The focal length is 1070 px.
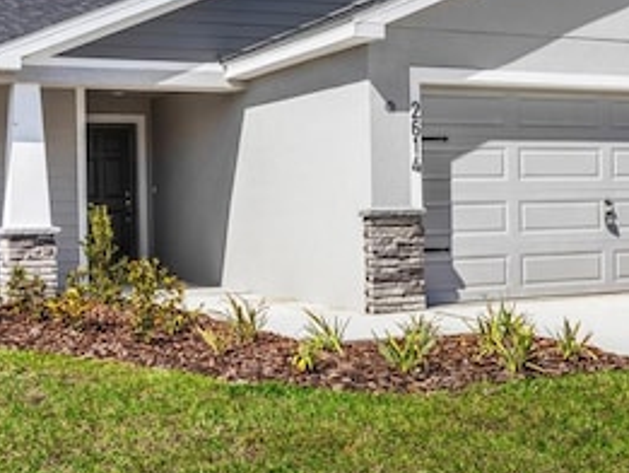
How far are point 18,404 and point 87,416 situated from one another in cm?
61

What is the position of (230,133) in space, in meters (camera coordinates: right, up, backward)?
(-1.08, 1.31, -13.63)

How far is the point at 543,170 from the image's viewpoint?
1183 centimetres

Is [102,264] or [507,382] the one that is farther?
[102,264]

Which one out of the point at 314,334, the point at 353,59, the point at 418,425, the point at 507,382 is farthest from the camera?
the point at 353,59

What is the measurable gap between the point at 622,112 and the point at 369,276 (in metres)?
3.87

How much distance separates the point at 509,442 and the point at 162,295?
7225 mm

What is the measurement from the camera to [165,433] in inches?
239

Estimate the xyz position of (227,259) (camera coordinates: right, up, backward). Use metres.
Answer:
(-1.12, -0.29, -13.80)

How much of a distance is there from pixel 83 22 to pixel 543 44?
17.2 feet

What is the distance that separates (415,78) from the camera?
10.9 m

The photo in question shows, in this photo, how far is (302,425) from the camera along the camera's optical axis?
616cm

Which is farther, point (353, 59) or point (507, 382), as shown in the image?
point (353, 59)

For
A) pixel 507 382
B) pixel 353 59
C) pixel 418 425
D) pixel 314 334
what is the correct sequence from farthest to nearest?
pixel 353 59
pixel 314 334
pixel 507 382
pixel 418 425

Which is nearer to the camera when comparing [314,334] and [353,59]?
[314,334]

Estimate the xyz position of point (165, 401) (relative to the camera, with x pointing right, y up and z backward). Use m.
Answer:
(-0.94, -1.04, -6.73)

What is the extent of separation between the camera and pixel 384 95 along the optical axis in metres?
10.7

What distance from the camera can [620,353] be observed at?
332 inches

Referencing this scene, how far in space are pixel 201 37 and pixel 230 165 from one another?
5.41 feet

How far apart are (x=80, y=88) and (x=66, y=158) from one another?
0.96 m

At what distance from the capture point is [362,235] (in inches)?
423

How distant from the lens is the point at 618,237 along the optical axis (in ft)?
40.1

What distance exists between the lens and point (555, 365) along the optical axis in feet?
25.5
